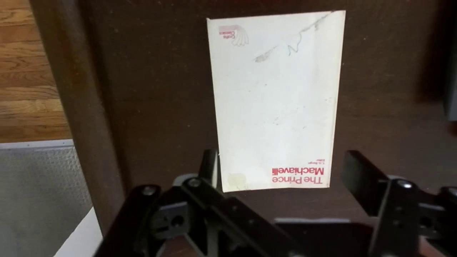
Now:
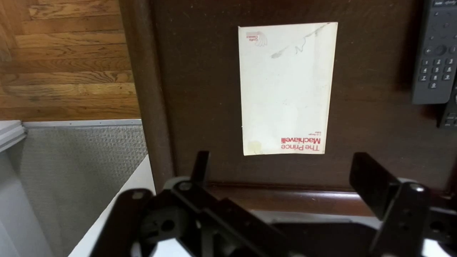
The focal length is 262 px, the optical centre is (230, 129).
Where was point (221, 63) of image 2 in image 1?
[186, 71]
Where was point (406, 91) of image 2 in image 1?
[434, 102]
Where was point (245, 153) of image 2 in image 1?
[224, 189]
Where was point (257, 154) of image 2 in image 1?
[240, 190]
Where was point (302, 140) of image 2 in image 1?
[300, 170]
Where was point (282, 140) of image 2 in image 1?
[274, 171]
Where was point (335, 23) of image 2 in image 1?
[342, 12]
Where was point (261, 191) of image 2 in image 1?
hidden
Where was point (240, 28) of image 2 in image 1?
[209, 20]
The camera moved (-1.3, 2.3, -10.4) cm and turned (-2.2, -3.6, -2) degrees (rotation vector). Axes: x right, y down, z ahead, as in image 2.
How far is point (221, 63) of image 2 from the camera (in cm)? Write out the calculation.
In image 1: (186, 71)
Lens distortion: small
With the camera's turn undone = (186, 71) rotated by (2.2, 3.6, 2) degrees = (205, 60)
Disparity in x = 205 - 221 = -16 px
Pixels from centre = 205 - 230 = -25 px
Depth = (focal length * move right - pixels from centre * move ahead) / disparity = (262 * (-1.3) - (-25) * (-10.4)) / (-16) = (-340.6 - 260) / (-16) = -600.6 / (-16) = 37.5 cm
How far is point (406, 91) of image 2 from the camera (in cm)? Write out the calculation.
In image 1: (434, 102)
Lens distortion: small
With the camera's turn undone = (434, 102) rotated by (2.2, 3.6, 2) degrees = (464, 98)
Disparity in x = 464 - 406 = 58 px
Pixels from centre = 464 - 230 = 234 px
Depth = (focal length * move right - pixels from centre * move ahead) / disparity = (262 * (-1.3) - 234 * (-10.4)) / 58 = (-340.6 - (-2433.6)) / 58 = 2093 / 58 = 36.1 cm
